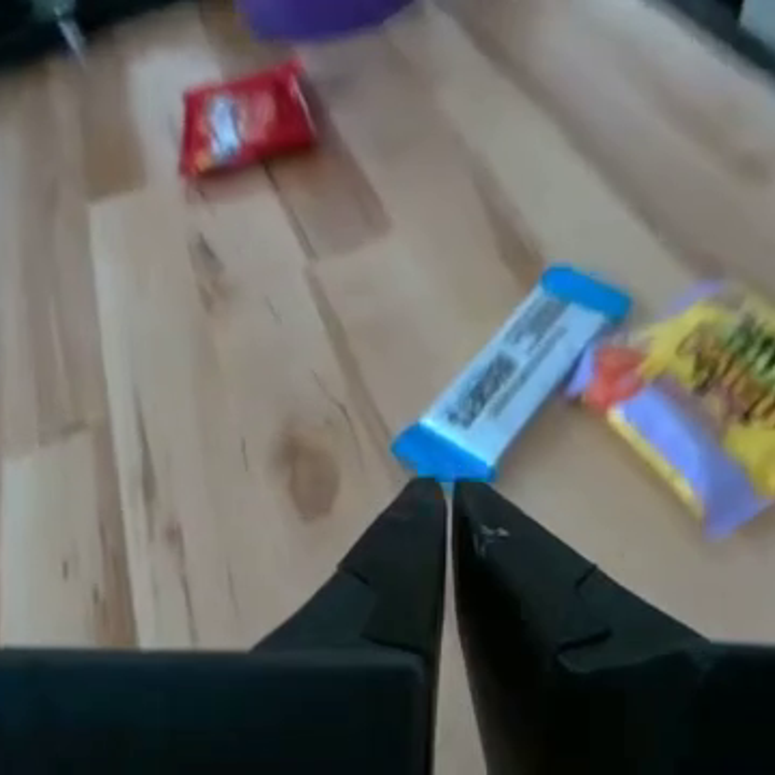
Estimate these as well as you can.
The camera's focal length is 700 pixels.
In the camera frame (x right, y down, z forward), what are the coordinates of the slim blue-and-white candy bar if the origin is placed at the point where the gripper's fingertips meet? Use centimeters.
[1.1, -0.3, 11.1]

Where does the yellow packet lie, in centimeters, relative to the point between the gripper's closed fingertips? Use camera axes x right, y down, z forward.
[9.3, -1.7, 9.6]

